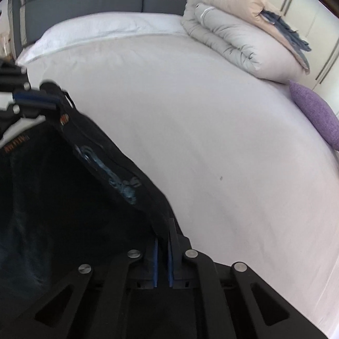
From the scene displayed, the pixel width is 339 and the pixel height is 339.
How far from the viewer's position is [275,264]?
165mm

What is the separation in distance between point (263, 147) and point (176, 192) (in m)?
0.221

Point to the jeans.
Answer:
(43, 188)

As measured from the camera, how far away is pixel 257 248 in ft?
0.569

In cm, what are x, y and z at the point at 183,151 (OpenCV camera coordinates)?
(2.1, -2.7, 23.9)

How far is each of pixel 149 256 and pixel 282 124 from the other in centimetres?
50.3

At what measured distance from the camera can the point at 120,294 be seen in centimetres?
4.6

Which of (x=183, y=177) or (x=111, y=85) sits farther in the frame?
(x=111, y=85)

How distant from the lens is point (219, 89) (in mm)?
380

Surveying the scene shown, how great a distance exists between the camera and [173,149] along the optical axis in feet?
0.781

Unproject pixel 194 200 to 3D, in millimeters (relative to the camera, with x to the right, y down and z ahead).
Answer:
(31, 37, 195)

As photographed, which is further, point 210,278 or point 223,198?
point 223,198

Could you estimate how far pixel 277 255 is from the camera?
0.173 m

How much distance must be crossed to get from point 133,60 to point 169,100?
0.758ft

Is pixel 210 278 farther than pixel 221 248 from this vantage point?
No

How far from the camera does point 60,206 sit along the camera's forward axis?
0.481ft

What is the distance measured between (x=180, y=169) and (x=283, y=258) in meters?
0.217

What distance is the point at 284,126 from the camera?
38.2 cm
